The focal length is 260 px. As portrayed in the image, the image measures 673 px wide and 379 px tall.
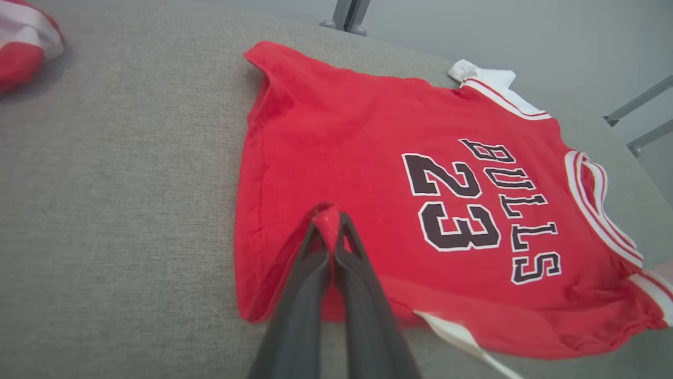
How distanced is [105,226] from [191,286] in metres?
0.062

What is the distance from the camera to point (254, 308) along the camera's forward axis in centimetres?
14.5

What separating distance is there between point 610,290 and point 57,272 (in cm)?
43.3

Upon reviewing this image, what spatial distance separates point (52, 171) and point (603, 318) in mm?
426

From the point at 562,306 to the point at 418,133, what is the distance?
19.9cm

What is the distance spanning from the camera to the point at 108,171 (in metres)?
0.159

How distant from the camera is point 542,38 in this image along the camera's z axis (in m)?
0.628

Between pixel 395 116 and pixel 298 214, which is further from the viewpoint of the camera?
pixel 395 116

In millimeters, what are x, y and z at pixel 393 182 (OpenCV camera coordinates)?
(47, -15, 216)

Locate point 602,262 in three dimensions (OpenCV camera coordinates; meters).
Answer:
(0.266, 0.062, 0.245)

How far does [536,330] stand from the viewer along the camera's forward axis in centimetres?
18.6

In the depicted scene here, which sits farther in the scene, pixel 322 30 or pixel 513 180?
pixel 322 30

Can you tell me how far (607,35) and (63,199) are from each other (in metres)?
1.075

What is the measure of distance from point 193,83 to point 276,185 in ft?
0.392

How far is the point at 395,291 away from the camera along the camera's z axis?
16.8 cm

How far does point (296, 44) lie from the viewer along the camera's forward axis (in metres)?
0.285

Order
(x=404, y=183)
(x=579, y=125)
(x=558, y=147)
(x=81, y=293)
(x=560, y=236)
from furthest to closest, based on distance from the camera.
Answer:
1. (x=579, y=125)
2. (x=558, y=147)
3. (x=560, y=236)
4. (x=404, y=183)
5. (x=81, y=293)

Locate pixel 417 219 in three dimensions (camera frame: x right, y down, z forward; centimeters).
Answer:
(6.5, 1.5, 20.7)

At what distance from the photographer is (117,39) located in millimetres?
215

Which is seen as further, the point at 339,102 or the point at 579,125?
the point at 579,125

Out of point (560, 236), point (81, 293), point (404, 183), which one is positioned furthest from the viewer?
point (560, 236)

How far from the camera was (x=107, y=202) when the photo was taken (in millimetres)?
152

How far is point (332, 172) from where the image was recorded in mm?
201
